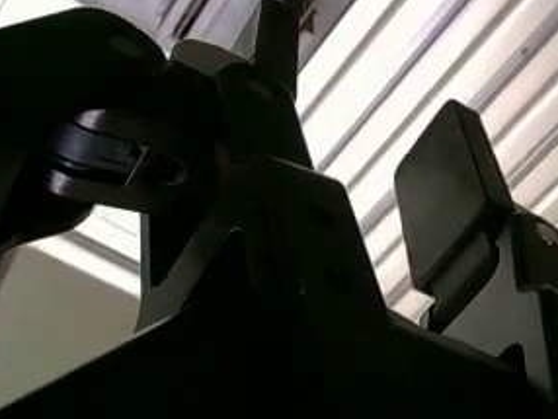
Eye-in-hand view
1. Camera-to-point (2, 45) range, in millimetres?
97
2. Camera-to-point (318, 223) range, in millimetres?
89
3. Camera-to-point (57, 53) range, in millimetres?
101
